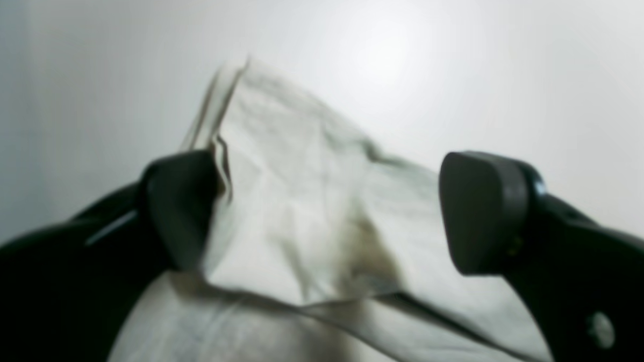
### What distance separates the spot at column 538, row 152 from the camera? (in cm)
about 17.8 centimetres

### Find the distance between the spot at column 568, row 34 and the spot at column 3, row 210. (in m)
about 0.327 metres

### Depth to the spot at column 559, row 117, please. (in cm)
about 18.0 centimetres

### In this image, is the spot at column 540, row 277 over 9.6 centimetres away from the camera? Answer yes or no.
no

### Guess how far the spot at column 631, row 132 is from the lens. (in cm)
about 19.0 centimetres

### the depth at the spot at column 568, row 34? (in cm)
about 18.1 centimetres

